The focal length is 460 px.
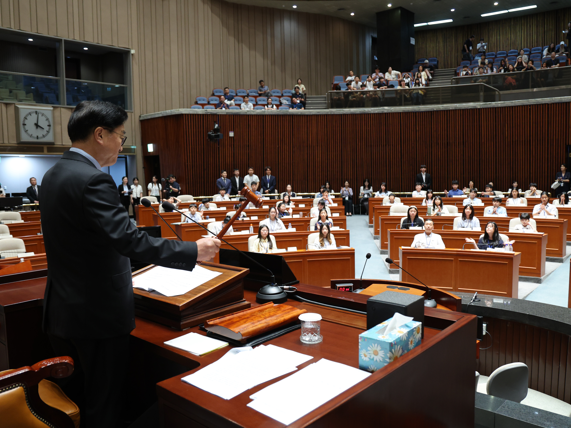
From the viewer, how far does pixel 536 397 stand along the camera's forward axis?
3.01 metres

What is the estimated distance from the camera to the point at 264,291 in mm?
2076

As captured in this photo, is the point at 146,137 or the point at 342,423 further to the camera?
the point at 146,137

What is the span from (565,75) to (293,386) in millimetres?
14849

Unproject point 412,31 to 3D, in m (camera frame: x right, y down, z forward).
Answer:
(5.14, -7.43, 18.73)

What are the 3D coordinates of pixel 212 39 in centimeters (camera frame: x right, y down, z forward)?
(-262, -625, 1649)

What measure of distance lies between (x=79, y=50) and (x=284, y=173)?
25.5ft

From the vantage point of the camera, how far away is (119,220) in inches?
59.3

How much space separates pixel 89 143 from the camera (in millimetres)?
1675

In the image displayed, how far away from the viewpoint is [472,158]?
14837 millimetres

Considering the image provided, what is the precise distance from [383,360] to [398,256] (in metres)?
6.70

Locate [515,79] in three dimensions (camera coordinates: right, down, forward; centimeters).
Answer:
(687, -402, 1380)

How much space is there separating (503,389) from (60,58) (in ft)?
47.4

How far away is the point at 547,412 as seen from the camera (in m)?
2.06

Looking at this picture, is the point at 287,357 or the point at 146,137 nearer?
the point at 287,357

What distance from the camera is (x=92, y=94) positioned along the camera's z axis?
14.1m

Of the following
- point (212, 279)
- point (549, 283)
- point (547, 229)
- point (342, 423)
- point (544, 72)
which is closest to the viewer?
point (342, 423)

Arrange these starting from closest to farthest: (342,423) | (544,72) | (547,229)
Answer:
(342,423), (547,229), (544,72)

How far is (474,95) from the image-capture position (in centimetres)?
1430

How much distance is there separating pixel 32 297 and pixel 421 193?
12.0m

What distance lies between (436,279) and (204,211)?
5630 millimetres

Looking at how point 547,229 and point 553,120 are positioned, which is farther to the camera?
point 553,120

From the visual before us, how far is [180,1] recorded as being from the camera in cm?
1569
